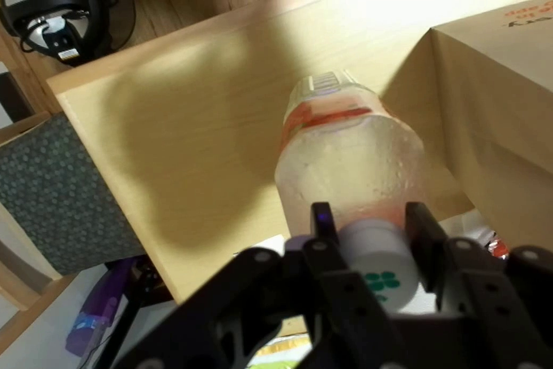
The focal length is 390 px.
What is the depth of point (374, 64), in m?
0.549
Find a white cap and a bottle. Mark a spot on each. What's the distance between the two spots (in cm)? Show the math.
White cap: pixel (375, 244), depth ≈ 14.8 cm
Bottle: pixel (351, 156), depth ≈ 18.0 cm
Gap across the image ≈ 3.7 cm
Depth gap = 18.0 - 14.8 = 3.2 cm
Straight-line distance = √(gap across the image² + depth gap²) = √(3.7² + 3.2²) = 4.9 cm
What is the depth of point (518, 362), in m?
0.072
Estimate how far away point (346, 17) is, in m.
0.524
